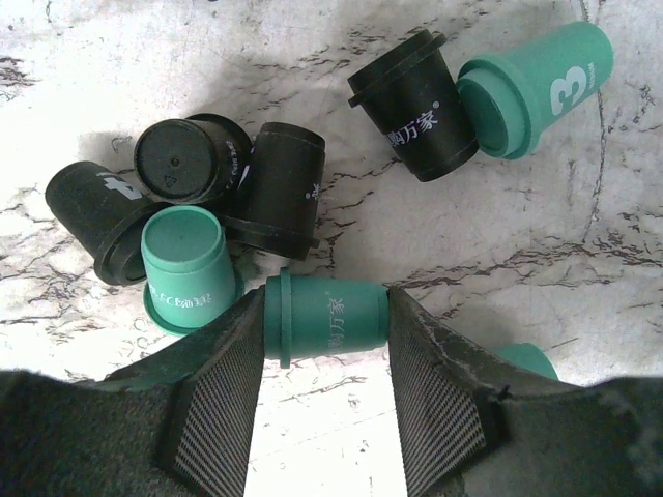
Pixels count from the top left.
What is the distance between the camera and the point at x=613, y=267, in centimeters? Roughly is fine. 16
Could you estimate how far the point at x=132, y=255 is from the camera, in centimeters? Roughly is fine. 14
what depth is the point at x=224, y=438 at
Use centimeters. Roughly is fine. 8
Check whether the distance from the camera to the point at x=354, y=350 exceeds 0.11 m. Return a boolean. true
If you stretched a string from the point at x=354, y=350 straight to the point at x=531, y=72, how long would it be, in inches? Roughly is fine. 4
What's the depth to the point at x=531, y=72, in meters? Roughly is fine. 0.12
